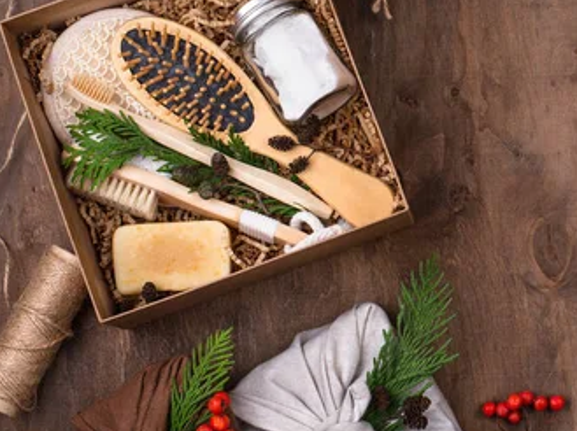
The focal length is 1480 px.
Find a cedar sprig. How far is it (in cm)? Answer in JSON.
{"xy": [130, 142], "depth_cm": 99.9}
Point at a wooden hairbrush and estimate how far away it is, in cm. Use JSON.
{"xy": [232, 105], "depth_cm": 102.7}
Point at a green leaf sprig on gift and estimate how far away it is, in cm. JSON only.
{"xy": [411, 353], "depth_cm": 102.3}
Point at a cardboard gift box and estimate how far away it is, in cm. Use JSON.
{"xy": [49, 142], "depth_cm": 101.7}
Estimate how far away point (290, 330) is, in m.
1.06
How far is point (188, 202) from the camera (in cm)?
101.1
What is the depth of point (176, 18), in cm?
104.2
